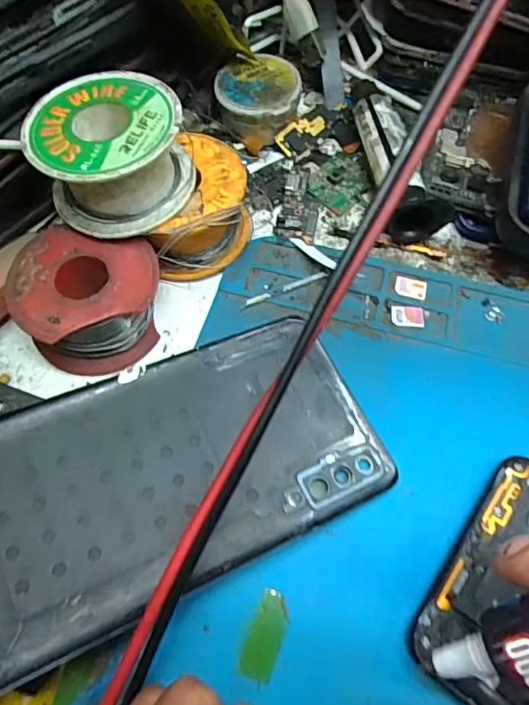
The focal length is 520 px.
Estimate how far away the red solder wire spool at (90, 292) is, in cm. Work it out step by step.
Edge pixels: (3, 291), (157, 291)
Real span ≈ 5.7 cm
Apparent span = 157 - 3 = 154 px
Depth = focal length * real span / apparent span = 520 * 5.7 / 154 = 19.2 cm
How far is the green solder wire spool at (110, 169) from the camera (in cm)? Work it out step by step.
Edge pixels: (24, 155), (190, 156)
Real span ≈ 6.0 cm
Apparent span = sqrt((190 - 24)^2 + (156 - 155)^2) = 166 px
Depth = focal length * real span / apparent span = 520 * 6.0 / 166 = 18.8 cm
